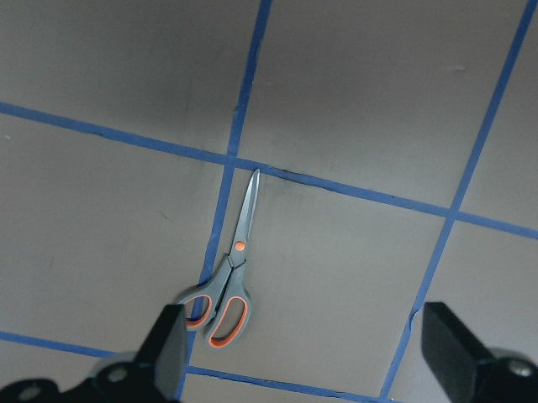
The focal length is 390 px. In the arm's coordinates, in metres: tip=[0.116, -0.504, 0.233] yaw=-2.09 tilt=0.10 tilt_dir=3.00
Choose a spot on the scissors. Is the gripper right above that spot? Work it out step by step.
Scissors: at (224, 289)
Spot straight below the gripper: (274, 212)
Offset right in the picture ≈ -0.053 m
Offset up in the picture ≈ -0.081 m
Picture right, in the arm's axes = (cos(yaw), sin(yaw)) = (cos(-2.09), sin(-2.09)) = (-0.496, -0.868)
Picture up, in the arm's axes = (-sin(yaw), cos(yaw)) = (0.868, -0.496)
Move = offset right × picture right + offset up × picture up = -0.053 × (-0.496, -0.868) + (-0.081) × (0.868, -0.496) = (-0.044, 0.086) m
New position = tip + move = (0.116, -0.504) + (-0.044, 0.086) = (0.072, -0.418) m
Distance to move = √((-0.044)² + 0.086²) = 0.097 m
Lined up (within 0.02 m)? 0.097 ≥ 0.02, so no
